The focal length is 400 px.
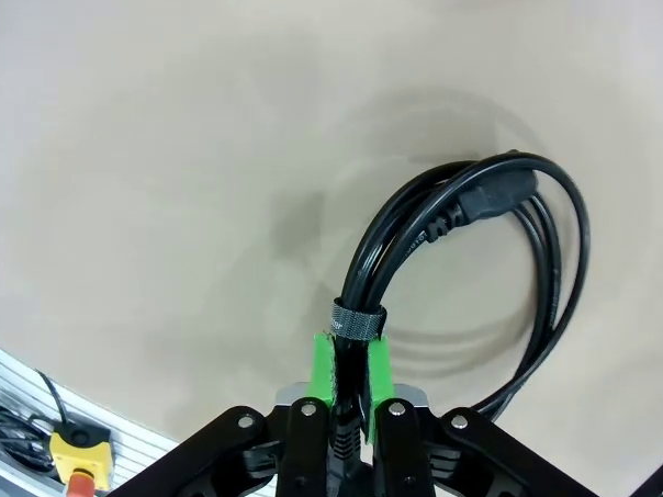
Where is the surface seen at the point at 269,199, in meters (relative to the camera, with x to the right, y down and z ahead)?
(-0.028, -0.022, 0.176)

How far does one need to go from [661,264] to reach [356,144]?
23.4 centimetres

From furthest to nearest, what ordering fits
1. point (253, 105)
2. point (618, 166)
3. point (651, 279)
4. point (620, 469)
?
1. point (620, 469)
2. point (651, 279)
3. point (618, 166)
4. point (253, 105)

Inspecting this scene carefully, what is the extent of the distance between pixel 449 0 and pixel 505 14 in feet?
0.09

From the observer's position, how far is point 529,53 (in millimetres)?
154

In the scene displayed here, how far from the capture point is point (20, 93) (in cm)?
14.1

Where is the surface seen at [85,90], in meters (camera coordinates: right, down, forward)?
(-0.112, -0.072, 0.147)

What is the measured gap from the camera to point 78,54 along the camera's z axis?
13.9cm

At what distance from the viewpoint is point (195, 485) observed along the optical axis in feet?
0.25

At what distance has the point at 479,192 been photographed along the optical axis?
0.456 ft

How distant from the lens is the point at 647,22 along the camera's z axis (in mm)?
145

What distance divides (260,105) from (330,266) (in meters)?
0.08

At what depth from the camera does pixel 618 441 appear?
0.30 m

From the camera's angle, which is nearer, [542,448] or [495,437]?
[495,437]

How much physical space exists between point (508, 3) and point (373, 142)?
93 mm

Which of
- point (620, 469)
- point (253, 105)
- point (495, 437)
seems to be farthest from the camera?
point (620, 469)

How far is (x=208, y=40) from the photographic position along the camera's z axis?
14.5 centimetres

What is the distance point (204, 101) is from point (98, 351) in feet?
0.52

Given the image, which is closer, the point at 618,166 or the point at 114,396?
the point at 618,166

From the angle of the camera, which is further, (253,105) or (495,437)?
(253,105)

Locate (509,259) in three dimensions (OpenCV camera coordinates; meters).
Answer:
(0.095, 0.006, 0.198)

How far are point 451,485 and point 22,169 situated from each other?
0.747 ft

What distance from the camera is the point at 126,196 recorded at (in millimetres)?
169
